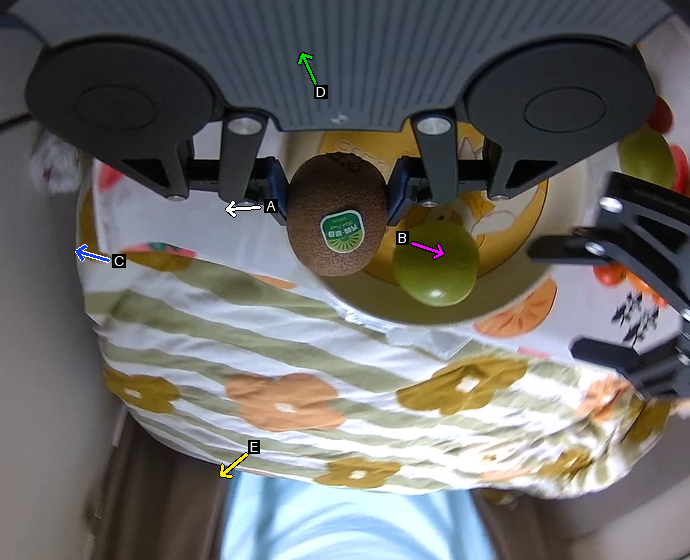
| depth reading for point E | 108 centimeters |
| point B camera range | 19 centimeters |
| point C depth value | 44 centimeters |
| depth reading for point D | 4 centimeters |
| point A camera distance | 22 centimeters |
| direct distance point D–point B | 16 centimeters |
